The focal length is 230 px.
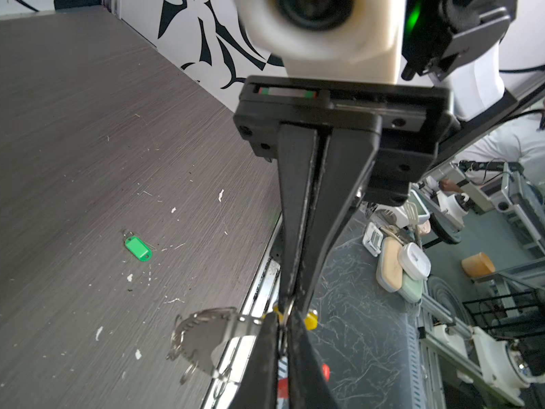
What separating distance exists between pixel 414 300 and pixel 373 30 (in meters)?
0.78

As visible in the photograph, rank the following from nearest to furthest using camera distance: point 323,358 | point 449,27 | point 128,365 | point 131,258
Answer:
point 449,27 → point 128,365 → point 131,258 → point 323,358

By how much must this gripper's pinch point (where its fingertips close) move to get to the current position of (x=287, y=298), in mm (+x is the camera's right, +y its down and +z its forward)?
(3, -10, 3)

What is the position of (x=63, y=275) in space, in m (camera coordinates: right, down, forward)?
(-0.300, 0.095, 0.346)

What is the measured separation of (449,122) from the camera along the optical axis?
94mm

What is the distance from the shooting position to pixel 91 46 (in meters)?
0.57

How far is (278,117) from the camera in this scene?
0.353 ft

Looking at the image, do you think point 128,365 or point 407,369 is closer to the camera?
point 128,365

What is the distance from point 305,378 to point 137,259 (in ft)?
1.36

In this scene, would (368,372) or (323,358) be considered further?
(368,372)

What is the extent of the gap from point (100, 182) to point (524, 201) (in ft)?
2.86

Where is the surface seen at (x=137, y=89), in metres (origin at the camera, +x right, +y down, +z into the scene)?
(-0.334, -0.268, 0.572)

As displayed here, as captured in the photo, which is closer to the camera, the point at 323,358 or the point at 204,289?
the point at 204,289

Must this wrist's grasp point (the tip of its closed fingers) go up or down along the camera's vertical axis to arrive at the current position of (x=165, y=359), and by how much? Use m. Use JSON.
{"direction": "down", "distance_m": 0.168}

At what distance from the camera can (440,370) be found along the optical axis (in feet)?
2.03

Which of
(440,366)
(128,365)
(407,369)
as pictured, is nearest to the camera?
(128,365)

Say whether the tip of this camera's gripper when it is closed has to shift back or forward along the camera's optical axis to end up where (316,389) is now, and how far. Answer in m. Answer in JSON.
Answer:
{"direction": "back", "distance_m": 0.036}

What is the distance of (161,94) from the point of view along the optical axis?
60.4 centimetres

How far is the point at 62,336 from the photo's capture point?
0.32m

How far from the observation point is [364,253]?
0.69 metres

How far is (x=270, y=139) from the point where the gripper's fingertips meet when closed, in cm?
8.7

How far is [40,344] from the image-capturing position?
30.7 cm

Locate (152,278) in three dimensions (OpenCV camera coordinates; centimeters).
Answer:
(-20.2, 11.5, 39.9)

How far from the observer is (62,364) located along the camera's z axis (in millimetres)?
308

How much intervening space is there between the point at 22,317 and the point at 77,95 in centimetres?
40.0

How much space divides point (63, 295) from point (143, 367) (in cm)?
14.7

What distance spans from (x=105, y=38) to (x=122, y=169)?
1.298ft
